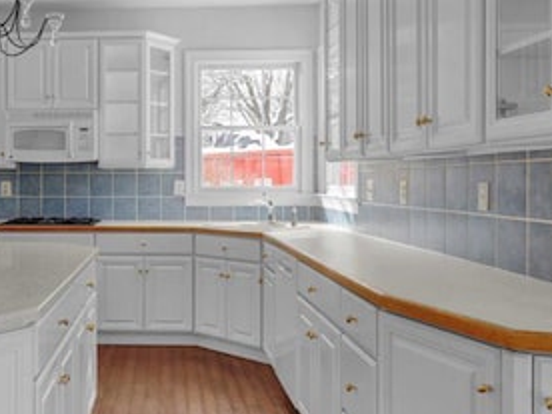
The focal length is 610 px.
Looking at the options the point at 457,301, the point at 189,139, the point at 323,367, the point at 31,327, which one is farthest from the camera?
the point at 189,139

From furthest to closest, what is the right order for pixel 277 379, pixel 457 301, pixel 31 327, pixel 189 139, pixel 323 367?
pixel 189 139 → pixel 277 379 → pixel 323 367 → pixel 457 301 → pixel 31 327

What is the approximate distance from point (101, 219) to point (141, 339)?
41.2 inches

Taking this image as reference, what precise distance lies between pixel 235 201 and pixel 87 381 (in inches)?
101

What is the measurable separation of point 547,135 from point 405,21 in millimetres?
1019

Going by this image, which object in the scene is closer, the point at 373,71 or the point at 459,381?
the point at 459,381

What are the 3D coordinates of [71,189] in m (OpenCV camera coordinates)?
(-1.67, -0.15, 4.75)

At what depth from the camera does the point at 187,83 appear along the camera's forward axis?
193 inches

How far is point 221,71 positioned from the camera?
4.99 meters

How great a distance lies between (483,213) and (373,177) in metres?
1.24

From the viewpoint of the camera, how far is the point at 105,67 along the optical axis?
177 inches

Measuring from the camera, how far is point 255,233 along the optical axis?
4045 millimetres

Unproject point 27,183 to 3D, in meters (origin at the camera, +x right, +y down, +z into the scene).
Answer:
(-2.04, -0.20, 4.70)

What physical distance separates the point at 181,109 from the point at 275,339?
2151mm

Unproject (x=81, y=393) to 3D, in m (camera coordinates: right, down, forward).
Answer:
(-0.81, 0.77, 2.42)

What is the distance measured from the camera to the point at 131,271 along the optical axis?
14.1 ft

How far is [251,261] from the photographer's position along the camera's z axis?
13.5 feet

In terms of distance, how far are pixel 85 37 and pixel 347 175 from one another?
7.21 feet

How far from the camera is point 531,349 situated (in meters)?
1.51

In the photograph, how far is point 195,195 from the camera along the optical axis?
4.95 m

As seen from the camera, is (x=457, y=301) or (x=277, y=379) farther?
(x=277, y=379)

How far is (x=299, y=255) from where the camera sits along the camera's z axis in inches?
118
